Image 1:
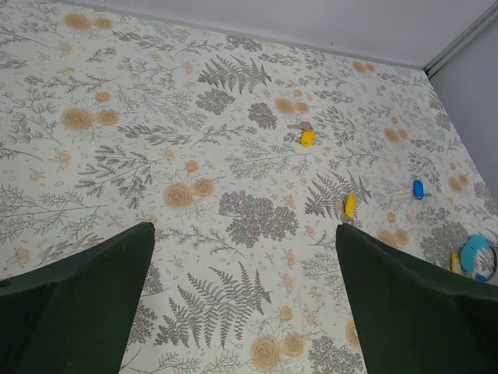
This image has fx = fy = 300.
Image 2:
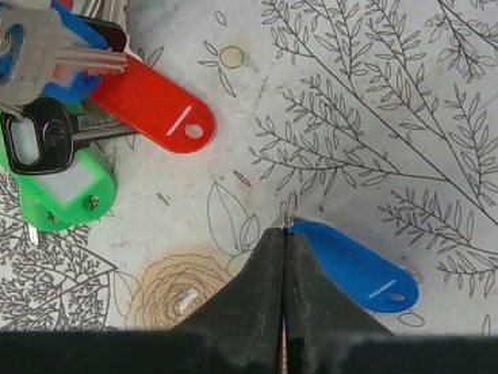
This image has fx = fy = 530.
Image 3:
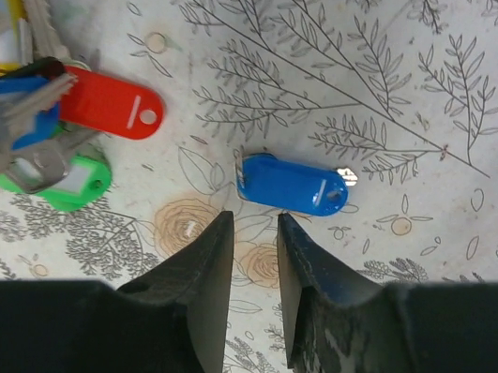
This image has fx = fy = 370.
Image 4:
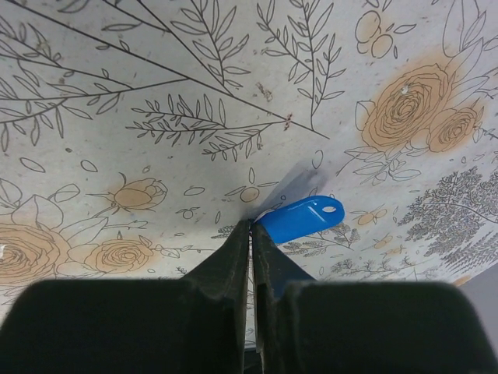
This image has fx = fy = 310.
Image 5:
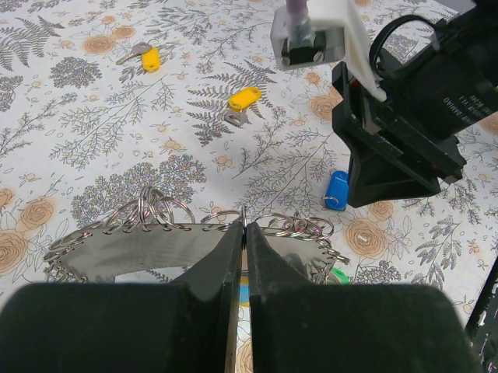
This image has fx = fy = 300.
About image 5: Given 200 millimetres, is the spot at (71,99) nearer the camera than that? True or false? false
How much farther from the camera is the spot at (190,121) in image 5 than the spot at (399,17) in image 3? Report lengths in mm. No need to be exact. 215 millimetres
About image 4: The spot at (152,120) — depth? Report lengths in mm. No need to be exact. approx. 95 millimetres
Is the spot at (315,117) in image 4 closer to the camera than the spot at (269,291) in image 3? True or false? true
